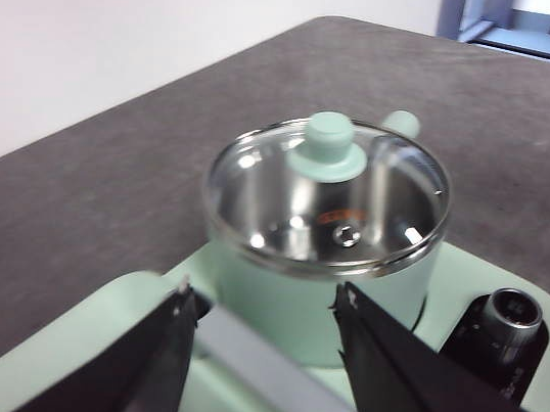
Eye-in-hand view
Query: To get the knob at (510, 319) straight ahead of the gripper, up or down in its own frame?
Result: down
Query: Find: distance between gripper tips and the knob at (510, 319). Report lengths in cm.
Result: 25.1
